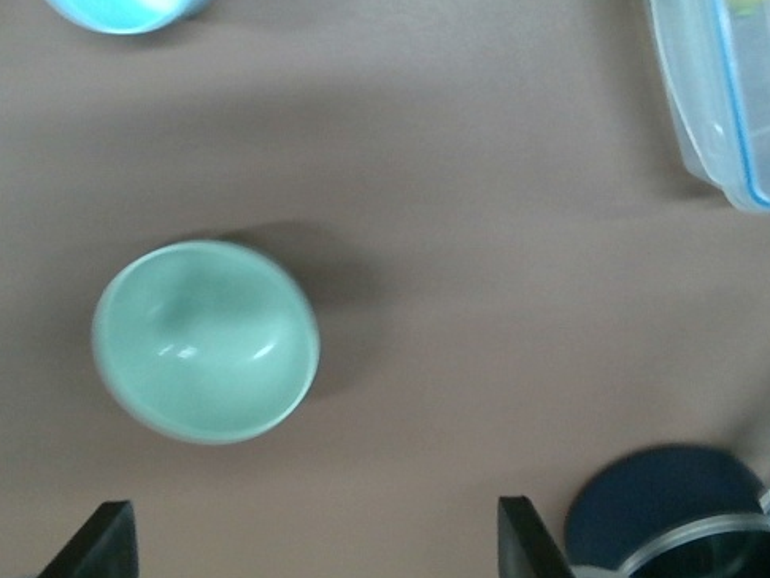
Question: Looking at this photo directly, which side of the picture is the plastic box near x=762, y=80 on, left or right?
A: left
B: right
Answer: B

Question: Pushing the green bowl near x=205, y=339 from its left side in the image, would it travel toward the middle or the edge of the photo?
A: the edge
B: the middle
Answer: B

